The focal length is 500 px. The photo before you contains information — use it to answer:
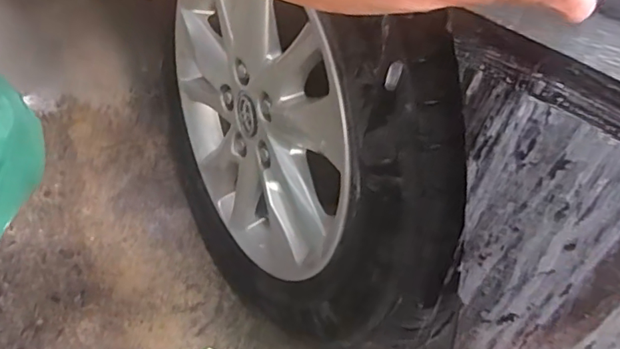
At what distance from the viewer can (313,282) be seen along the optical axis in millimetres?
587

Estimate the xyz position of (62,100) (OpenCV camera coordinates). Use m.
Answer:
(-0.584, -0.177, 1.103)

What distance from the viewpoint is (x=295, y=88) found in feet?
1.854

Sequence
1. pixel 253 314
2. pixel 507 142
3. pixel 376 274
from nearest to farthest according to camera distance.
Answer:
pixel 507 142 → pixel 376 274 → pixel 253 314

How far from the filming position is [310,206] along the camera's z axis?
1.938 feet

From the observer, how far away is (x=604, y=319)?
0.251 meters

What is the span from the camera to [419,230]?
16.29 inches

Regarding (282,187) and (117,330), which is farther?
(117,330)

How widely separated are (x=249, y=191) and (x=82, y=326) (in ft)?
1.061

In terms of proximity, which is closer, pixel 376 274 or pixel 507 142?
pixel 507 142

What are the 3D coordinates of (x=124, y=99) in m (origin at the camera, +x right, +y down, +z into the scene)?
(-0.427, -0.173, 1.103)

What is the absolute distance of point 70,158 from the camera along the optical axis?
0.966 m

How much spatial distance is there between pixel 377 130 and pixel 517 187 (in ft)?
0.505

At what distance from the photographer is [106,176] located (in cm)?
93.8

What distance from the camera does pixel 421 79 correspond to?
375 millimetres

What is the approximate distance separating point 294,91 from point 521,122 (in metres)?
0.341

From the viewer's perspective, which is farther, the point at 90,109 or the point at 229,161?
the point at 90,109

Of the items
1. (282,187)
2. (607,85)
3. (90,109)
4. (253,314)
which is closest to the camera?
(607,85)

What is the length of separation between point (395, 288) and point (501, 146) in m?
0.223

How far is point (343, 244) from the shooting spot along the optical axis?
50.5 cm

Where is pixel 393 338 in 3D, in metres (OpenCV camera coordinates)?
(0.076, 0.157, 0.498)

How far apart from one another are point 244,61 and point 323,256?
0.831ft

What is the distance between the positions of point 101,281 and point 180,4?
0.448 meters
